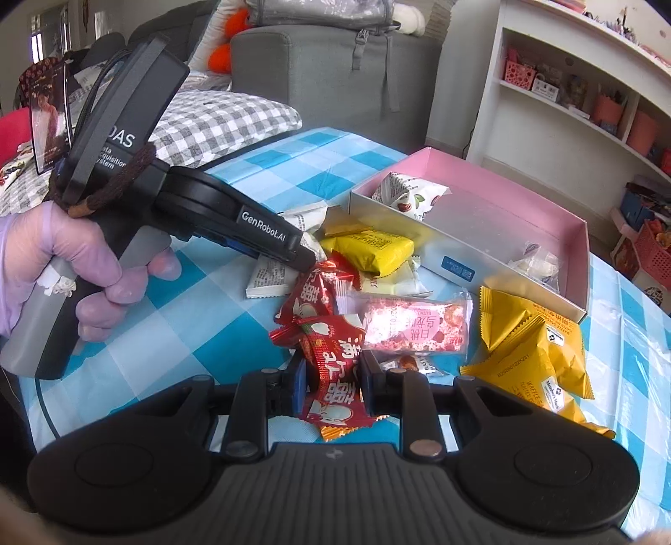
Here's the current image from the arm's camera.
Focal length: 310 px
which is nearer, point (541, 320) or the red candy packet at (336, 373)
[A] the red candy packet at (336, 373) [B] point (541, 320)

[A] the red candy packet at (336, 373)

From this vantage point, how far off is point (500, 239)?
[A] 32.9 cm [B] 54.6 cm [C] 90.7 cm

[A] 32.9 cm

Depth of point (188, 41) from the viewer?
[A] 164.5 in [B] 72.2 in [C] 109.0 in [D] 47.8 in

[D] 47.8 in

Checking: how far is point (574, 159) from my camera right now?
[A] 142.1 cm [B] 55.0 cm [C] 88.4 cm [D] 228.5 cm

[C] 88.4 cm

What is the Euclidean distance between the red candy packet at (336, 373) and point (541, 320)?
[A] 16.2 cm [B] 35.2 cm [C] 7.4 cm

[A] 16.2 cm

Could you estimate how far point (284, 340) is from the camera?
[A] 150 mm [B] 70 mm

[A] 150 mm

